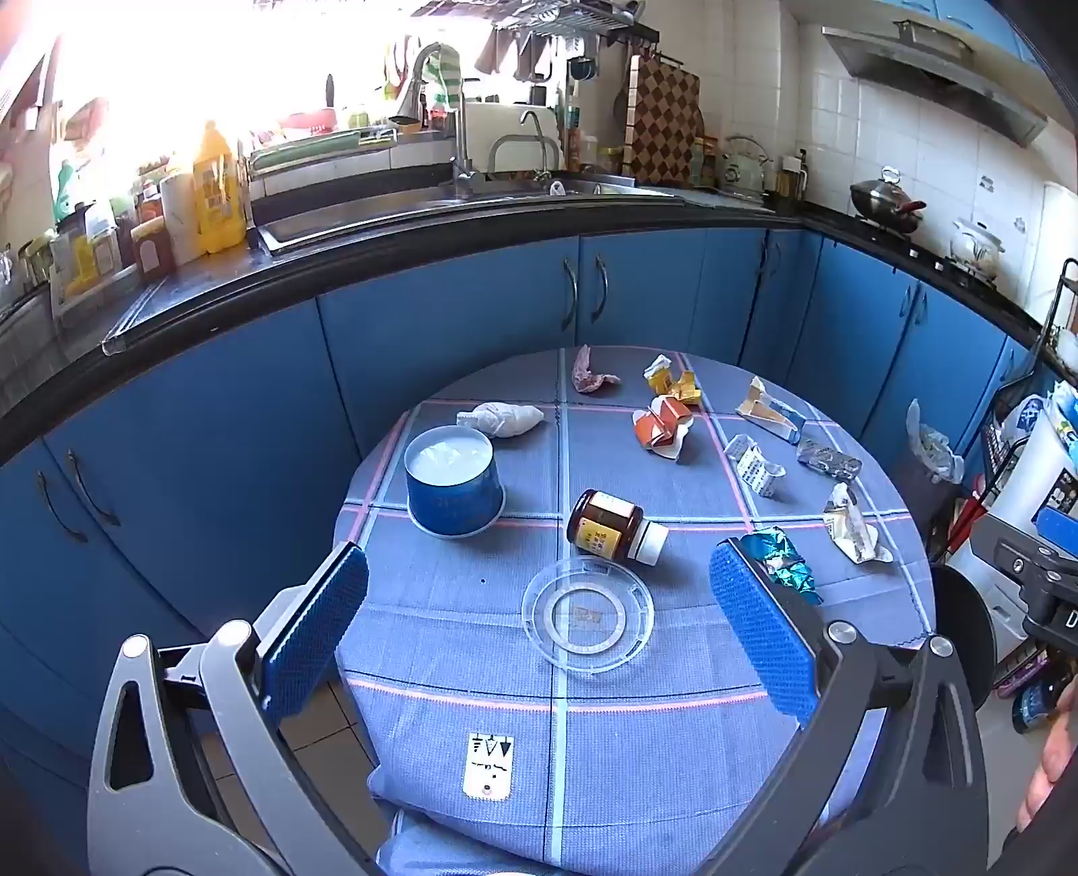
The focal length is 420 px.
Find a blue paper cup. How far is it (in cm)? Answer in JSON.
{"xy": [453, 490], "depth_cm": 29.6}
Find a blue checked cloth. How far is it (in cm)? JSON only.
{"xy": [607, 726], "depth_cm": 20.4}
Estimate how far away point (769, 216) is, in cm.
91.0
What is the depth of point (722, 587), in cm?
10.1
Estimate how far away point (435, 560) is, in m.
0.301
